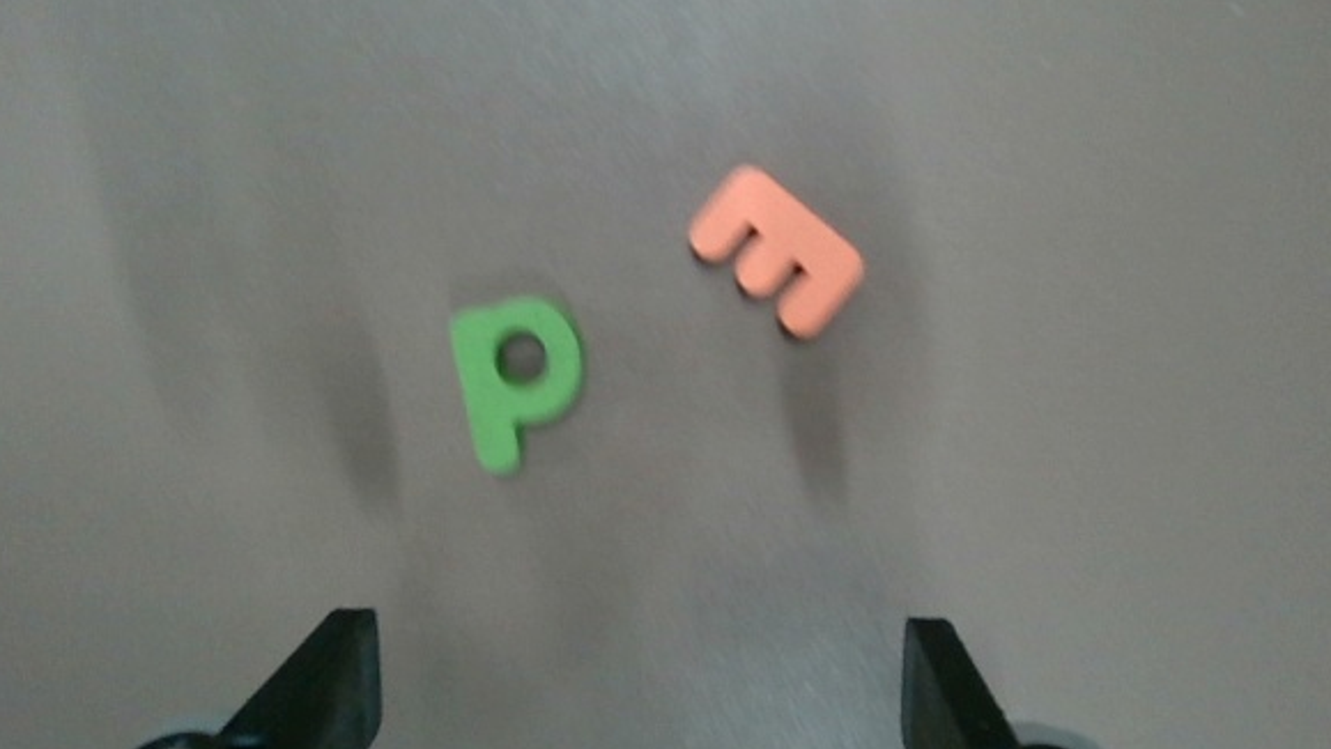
Would a hand coming straight in from the left edge of the frame pass the green letter located at (499, 403)'s horizontal position before reaching the orange letter located at (791, 242)'s? Yes.
Once the image is turned upside down by a half-turn rotation, is the orange letter located at (791, 242) on the left or right of the green letter located at (499, 403)? Left.
